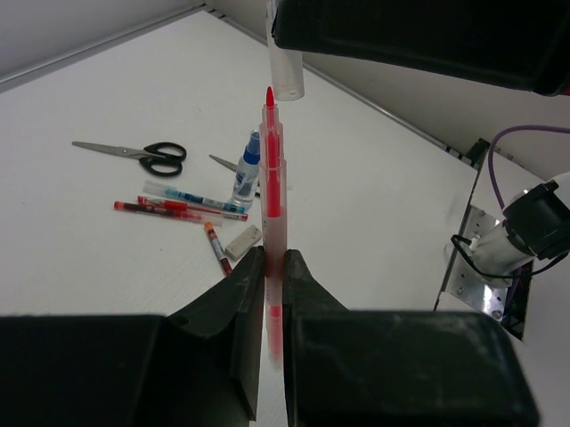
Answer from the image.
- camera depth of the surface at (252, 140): 40.2 cm
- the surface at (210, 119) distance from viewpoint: 58.4 cm
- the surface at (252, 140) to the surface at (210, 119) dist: 21.6 cm
